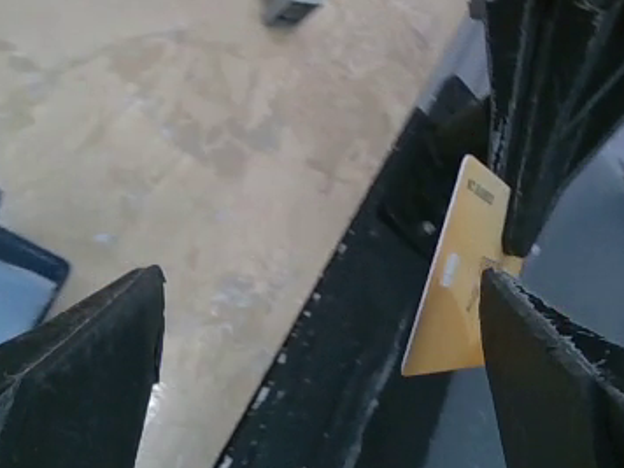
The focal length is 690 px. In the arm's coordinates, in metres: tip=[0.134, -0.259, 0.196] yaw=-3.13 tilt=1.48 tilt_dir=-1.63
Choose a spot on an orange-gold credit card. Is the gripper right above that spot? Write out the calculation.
Orange-gold credit card: pixel (444, 340)
Spot straight below the gripper: (23, 442)
Gap right in the picture ~ 0.040 m
Gap up in the picture ~ -0.002 m
Picture right, in the arm's axes = (cos(yaw), sin(yaw)) = (cos(-3.13), sin(-3.13)) = (-1.000, -0.012)
Picture up, in the arm's axes = (-sin(yaw), cos(yaw)) = (0.012, -1.000)
Move = gap right * picture right + gap up * picture up = 0.040 * (-1.000, -0.012) + (-0.002) * (0.012, -1.000) = (-0.040, 0.002) m
Target = tip + move = (0.134, -0.259) + (-0.040, 0.002) = (0.094, -0.257) m
Length of the move = sqrt((-0.040)**2 + 0.002**2) = 0.040 m
Lined up (within 0.02 m)? 0.040 >= 0.02, so no
